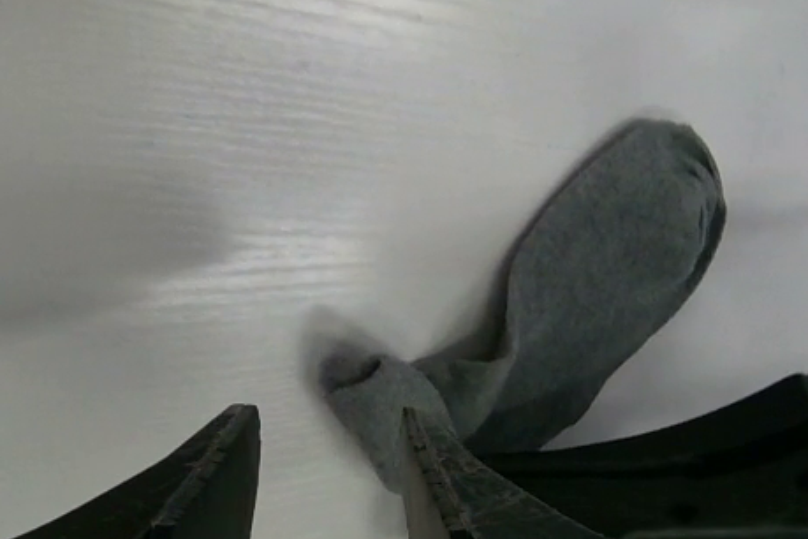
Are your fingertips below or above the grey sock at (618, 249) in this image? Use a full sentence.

The fingertips appear below the grey sock at (618, 249) in the image.

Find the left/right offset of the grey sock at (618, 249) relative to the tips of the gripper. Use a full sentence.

The side offset from the fingertips to the grey sock at (618, 249) works out to 9.9 cm to the right.

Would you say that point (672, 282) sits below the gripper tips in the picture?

No.

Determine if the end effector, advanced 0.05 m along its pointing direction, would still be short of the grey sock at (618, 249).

Yes

